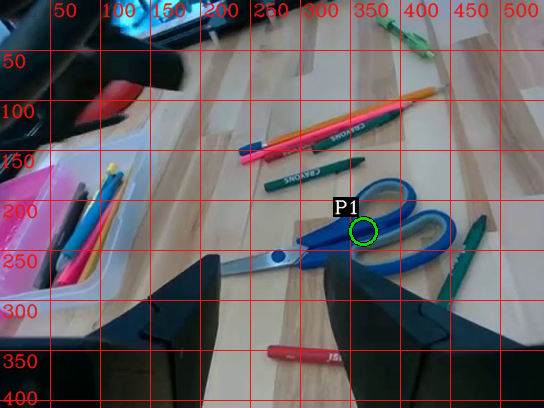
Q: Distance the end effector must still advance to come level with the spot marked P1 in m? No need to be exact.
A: Around 0.14 meters.
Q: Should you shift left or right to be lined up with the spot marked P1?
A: Right.
